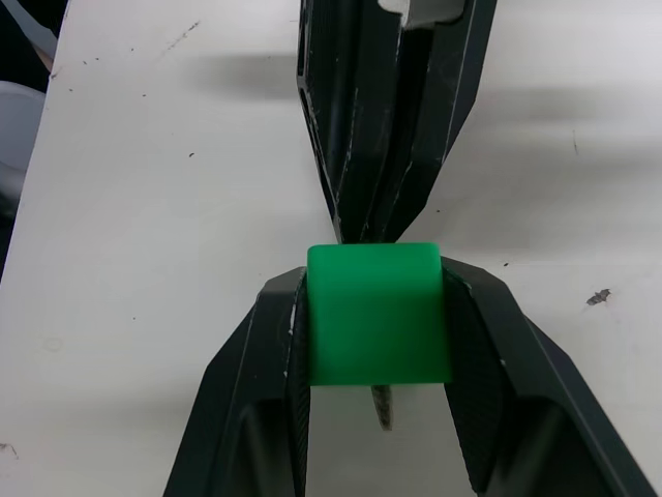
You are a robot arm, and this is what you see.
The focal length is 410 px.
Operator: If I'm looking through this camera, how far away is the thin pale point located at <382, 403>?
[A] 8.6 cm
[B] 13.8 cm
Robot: A
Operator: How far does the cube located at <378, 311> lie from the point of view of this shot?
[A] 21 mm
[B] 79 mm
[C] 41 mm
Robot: B
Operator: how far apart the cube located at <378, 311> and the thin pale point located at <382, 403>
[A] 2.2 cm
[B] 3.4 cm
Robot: A
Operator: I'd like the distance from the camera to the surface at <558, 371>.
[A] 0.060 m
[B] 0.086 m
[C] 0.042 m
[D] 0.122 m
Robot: A
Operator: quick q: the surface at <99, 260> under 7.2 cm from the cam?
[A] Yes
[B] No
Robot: B
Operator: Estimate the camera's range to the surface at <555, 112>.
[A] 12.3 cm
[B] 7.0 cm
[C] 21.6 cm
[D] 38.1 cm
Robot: A
